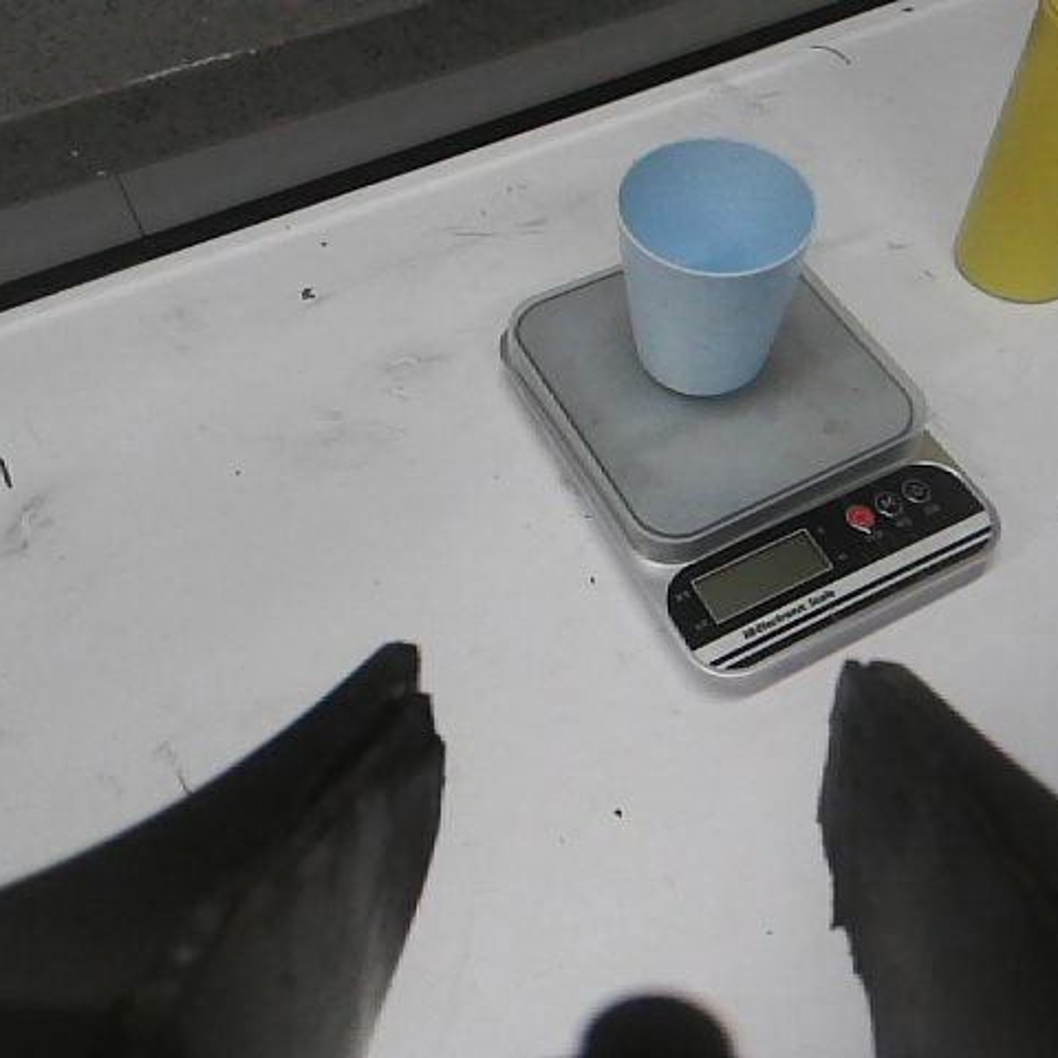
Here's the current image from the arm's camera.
the cup @ column 717, row 210 aperture needed ... 6.5 cm.
the cup @ column 717, row 210 len ... 9.9 cm.
the cup @ column 717, row 210 distance from lens ... 43.5 cm.
the cup @ column 717, row 210 → the scale @ column 790, row 512 length ... 12.5 cm.
